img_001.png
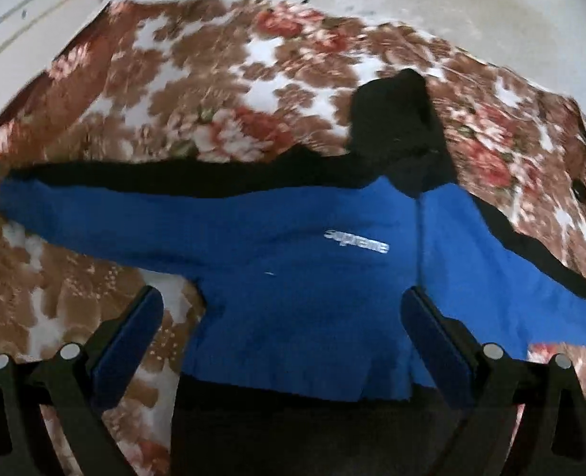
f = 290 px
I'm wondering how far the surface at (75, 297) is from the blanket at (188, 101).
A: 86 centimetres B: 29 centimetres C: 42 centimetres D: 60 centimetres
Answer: C
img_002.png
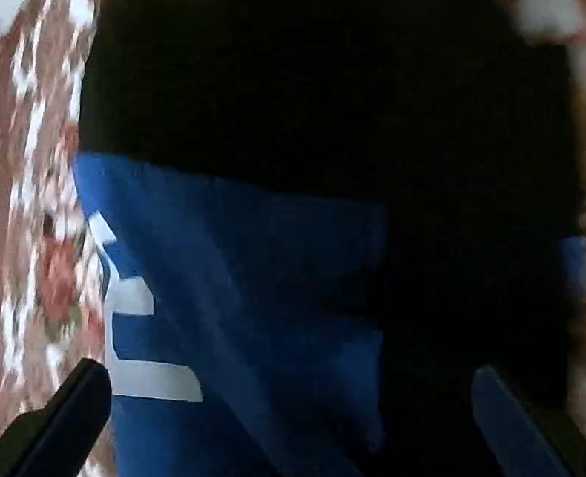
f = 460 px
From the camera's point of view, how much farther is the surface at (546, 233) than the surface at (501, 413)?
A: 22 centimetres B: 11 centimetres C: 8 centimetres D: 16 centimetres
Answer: C
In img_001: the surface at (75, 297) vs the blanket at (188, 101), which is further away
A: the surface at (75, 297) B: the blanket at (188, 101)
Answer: B
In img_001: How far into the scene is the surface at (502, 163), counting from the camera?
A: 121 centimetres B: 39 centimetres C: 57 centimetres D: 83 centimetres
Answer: C
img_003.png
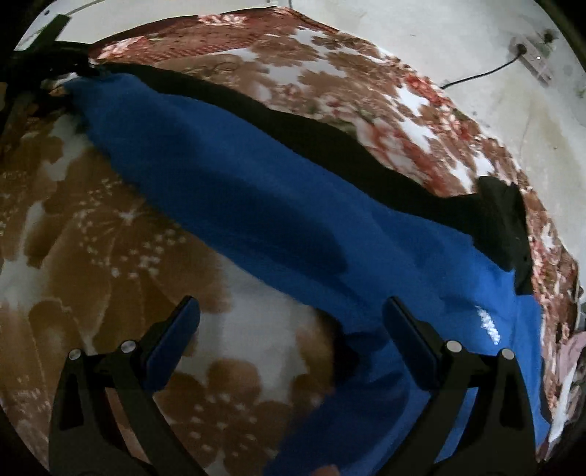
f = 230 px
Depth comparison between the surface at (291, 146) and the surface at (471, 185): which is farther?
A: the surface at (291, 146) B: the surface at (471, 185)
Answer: B
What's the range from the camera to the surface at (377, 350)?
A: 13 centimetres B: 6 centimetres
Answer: A
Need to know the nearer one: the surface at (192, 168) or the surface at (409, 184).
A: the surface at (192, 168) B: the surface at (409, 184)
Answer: A
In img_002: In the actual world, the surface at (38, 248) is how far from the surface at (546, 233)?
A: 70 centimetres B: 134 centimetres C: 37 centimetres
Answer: A
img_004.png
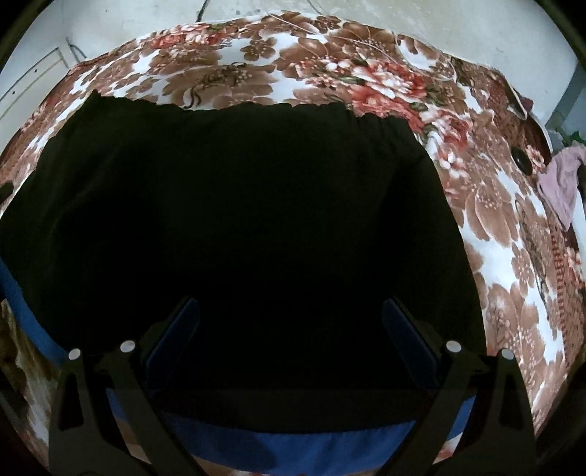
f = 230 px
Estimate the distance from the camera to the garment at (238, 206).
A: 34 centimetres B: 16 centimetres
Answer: B
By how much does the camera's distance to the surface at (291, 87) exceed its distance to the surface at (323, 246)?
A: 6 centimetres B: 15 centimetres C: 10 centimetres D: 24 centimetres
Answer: B
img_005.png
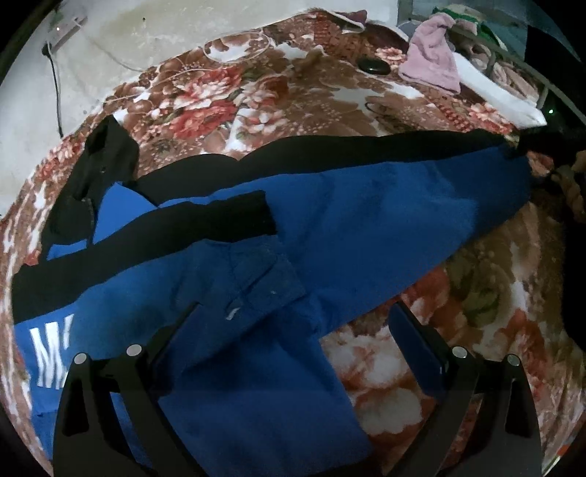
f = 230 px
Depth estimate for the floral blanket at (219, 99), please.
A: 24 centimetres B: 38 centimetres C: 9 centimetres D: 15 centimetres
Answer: B
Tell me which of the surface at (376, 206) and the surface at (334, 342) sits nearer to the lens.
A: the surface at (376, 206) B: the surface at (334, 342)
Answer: B
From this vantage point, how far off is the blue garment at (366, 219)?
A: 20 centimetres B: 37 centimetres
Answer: A
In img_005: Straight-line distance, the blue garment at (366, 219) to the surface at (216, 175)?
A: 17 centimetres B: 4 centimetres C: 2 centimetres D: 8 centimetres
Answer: A
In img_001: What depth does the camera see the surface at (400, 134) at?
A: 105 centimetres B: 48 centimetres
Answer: B
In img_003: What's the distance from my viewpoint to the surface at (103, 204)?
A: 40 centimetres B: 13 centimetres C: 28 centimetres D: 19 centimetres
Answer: B
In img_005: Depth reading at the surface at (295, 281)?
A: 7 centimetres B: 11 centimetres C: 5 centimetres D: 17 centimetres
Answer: D
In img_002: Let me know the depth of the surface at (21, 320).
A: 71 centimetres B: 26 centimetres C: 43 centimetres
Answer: A
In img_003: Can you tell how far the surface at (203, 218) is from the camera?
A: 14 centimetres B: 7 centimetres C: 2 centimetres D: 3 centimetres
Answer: A
